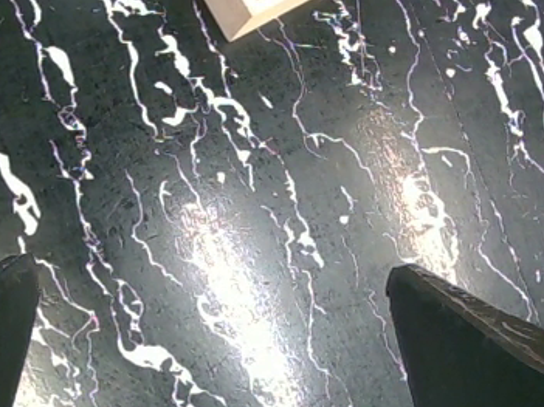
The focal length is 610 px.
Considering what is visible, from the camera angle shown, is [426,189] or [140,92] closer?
[140,92]

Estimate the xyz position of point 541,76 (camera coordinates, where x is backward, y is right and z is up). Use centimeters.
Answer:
(-47.5, 20.5, 9.7)

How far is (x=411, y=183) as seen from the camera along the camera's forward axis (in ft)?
1.43

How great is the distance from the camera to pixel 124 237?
0.37m

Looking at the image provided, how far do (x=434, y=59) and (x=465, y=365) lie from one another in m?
0.37

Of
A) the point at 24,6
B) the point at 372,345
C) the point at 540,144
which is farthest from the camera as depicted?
the point at 540,144

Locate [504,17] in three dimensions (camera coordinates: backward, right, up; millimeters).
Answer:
(-466, 174, 140)

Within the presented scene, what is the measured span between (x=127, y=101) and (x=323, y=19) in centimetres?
14.7

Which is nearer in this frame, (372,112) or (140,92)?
(140,92)

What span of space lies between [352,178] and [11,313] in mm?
319

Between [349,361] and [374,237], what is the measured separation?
3.40 inches

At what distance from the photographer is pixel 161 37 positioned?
38.2 cm

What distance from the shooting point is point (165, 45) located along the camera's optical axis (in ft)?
1.25

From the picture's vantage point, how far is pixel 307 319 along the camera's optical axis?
40.8 cm

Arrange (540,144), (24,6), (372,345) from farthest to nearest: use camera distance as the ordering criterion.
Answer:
1. (540,144)
2. (372,345)
3. (24,6)

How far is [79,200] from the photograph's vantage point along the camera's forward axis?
362mm

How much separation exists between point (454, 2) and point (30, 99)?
309mm

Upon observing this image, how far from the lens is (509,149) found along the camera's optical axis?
18.24 inches

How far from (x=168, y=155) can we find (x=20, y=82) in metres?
0.10

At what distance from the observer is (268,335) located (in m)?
0.40

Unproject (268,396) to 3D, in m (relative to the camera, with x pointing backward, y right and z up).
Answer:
(-0.398, -0.002, -0.127)

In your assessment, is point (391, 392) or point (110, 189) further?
point (391, 392)

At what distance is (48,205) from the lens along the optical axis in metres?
0.36
